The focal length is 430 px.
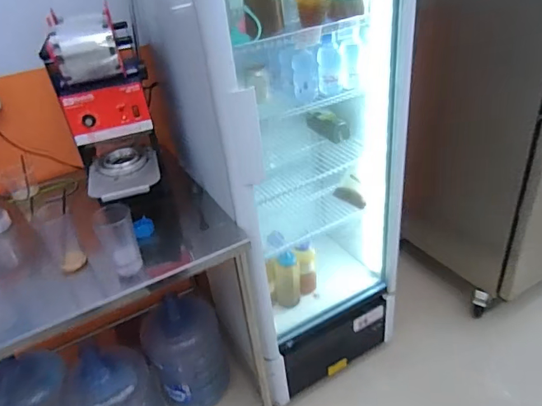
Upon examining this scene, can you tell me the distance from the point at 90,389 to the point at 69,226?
615 millimetres

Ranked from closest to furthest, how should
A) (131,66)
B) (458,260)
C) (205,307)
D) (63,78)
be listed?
(63,78)
(131,66)
(205,307)
(458,260)

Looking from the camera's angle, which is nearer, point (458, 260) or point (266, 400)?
point (266, 400)

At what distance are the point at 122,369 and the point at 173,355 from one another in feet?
0.538

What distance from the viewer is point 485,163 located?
1503mm

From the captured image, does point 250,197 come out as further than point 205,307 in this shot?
No

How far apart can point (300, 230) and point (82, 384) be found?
2.690 ft

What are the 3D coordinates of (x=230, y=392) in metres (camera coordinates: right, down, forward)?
(-0.143, 0.670, 1.530)

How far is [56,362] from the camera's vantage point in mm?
1293

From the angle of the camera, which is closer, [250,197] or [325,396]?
[250,197]

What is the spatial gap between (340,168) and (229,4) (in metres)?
0.577

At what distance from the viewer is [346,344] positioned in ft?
4.984

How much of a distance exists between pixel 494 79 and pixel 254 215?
2.974 feet

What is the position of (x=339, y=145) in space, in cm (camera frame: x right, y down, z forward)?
(21.1, -18.0, 134.9)

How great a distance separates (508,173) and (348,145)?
0.551m

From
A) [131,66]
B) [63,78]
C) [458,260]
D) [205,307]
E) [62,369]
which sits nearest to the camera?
[63,78]

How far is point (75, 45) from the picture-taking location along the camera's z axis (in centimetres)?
93.2

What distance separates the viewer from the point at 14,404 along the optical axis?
129.2 centimetres

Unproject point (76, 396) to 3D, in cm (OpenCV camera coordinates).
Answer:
(-59.4, 59.0, 132.5)

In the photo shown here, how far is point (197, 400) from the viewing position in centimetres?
151.1

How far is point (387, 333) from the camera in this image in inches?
64.03

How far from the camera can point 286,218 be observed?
141.6 centimetres

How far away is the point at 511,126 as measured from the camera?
1367 mm
